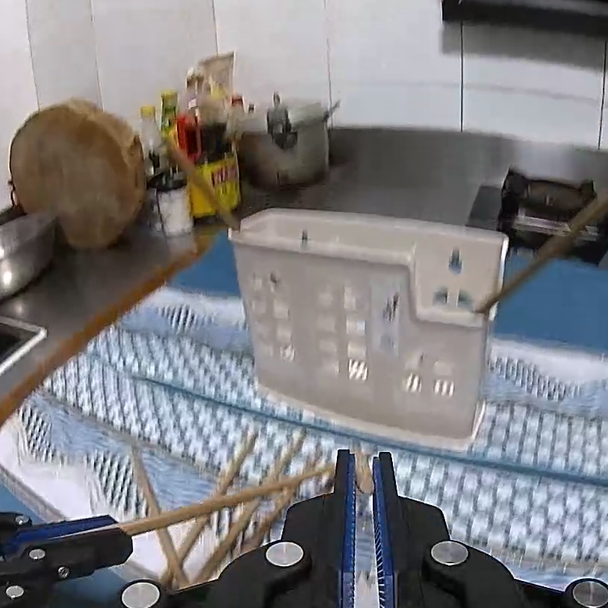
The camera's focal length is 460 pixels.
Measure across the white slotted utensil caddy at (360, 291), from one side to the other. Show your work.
Actual size ~ 16.1 cm
Opposite edges: (340, 422), (372, 216)
Size in the image = sqrt((372 - 340)**2 + (422 - 216)**2) = 208 px
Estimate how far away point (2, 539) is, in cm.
14.6
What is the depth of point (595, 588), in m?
0.07
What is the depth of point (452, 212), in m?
0.83
